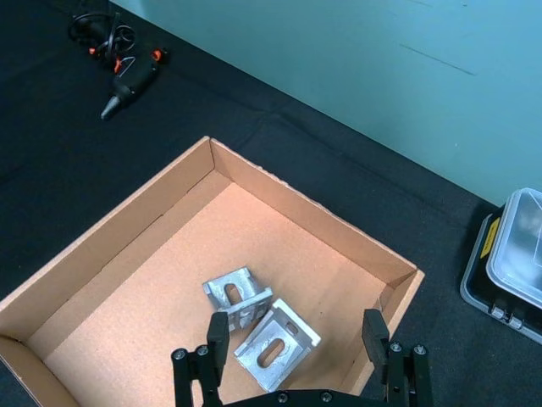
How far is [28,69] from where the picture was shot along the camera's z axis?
0.382m

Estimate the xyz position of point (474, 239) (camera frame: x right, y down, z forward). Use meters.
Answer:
(0.176, 0.030, 0.285)

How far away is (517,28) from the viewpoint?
0.420m

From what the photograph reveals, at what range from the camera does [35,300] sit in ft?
0.709

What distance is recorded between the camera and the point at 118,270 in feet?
0.837

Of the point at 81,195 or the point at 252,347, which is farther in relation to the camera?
the point at 81,195

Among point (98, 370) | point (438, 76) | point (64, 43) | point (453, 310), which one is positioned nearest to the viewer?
point (98, 370)

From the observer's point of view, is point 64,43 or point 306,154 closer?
point 306,154

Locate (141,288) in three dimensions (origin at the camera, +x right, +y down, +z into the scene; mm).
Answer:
(-96, 63, 248)

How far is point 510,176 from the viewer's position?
55.9 centimetres

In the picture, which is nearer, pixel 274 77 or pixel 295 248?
pixel 295 248

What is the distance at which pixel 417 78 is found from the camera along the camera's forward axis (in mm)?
545

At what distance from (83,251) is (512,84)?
1.844 ft

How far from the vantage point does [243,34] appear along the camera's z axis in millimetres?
732

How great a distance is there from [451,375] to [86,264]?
267 millimetres

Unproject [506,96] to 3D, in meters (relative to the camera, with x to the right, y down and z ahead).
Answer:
(0.342, -0.156, 0.478)

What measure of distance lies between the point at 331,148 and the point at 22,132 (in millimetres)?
309

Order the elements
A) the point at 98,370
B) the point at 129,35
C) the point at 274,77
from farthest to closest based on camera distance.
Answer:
the point at 274,77
the point at 129,35
the point at 98,370

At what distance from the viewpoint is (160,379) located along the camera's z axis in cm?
21.6

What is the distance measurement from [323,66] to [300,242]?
490 millimetres

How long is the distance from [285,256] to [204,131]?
0.517ft

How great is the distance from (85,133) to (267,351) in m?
0.272

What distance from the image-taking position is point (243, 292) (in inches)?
9.56
